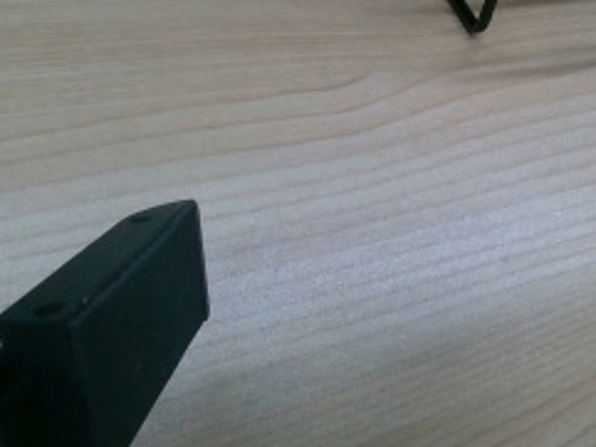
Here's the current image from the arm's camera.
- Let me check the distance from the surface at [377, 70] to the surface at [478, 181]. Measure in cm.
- 5.0 cm
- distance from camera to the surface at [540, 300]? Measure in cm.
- 13.4 cm
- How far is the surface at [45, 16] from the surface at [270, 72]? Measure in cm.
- 7.0 cm
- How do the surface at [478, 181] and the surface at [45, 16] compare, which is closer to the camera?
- the surface at [478, 181]
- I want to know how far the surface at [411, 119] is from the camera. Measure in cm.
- 16.1 cm
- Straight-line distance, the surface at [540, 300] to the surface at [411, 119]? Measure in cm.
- 6.5 cm
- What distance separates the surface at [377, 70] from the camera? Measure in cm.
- 17.0 cm
